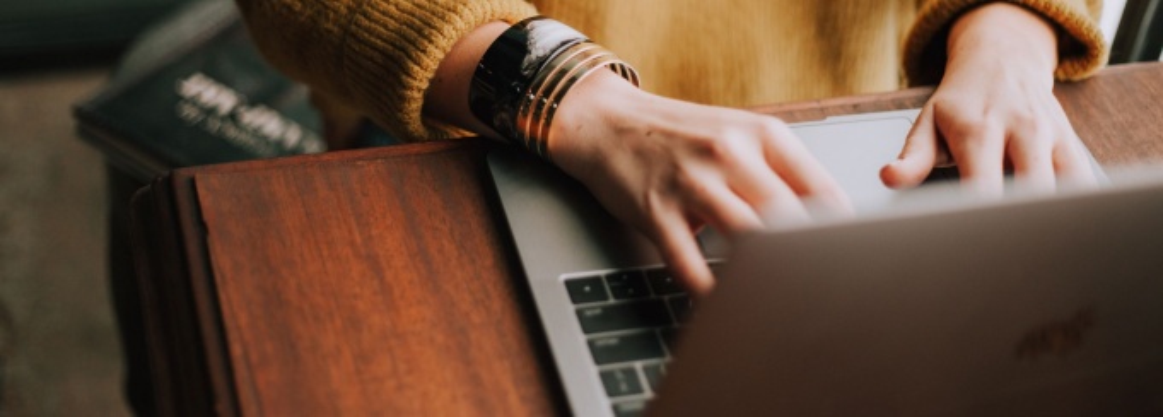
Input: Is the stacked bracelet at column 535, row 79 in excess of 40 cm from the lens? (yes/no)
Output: yes
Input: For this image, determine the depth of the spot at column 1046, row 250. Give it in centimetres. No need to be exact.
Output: 57
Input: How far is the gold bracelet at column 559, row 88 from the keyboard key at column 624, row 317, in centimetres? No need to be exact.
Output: 13
